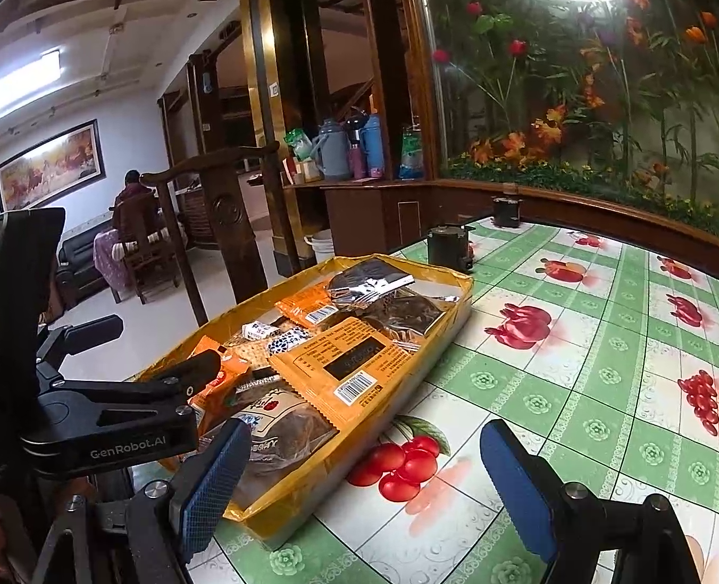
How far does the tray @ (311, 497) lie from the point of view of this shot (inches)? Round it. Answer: 6 inches
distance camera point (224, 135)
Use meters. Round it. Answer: 3.33 meters
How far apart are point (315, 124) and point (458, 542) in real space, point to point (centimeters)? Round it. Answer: 240 centimeters
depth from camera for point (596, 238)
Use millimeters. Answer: 534 millimeters
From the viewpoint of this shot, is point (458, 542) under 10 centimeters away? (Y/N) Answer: N
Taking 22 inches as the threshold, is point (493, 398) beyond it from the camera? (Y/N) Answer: N
